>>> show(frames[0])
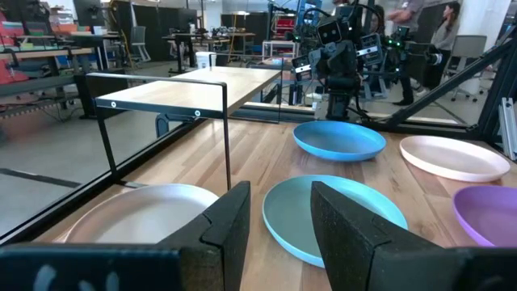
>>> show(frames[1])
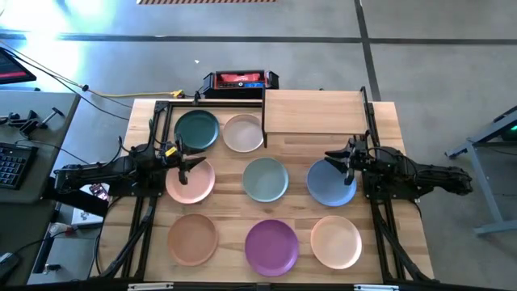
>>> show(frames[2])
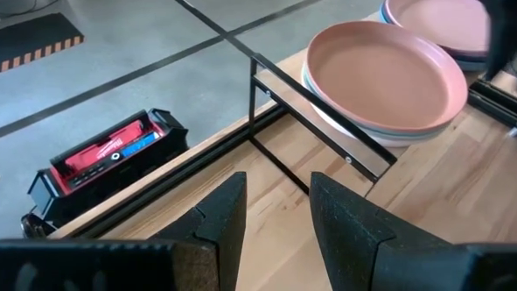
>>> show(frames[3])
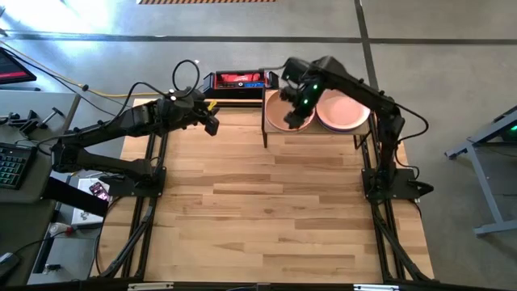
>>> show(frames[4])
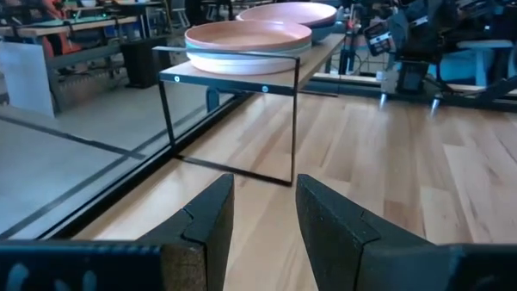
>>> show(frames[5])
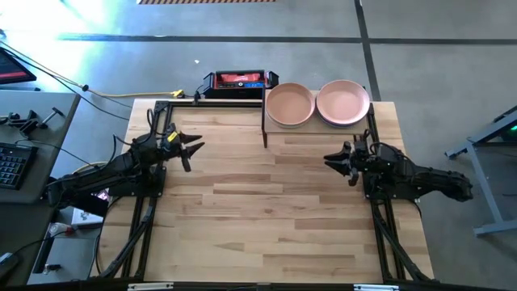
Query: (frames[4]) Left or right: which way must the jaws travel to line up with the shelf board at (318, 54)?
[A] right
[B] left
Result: A
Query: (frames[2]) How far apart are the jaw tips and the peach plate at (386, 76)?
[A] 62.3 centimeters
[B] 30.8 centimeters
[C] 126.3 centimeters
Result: B
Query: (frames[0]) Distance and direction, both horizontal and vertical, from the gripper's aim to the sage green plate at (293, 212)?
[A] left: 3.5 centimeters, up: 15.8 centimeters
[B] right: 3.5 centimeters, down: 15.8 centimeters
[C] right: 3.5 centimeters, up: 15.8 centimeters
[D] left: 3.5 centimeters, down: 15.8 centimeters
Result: B
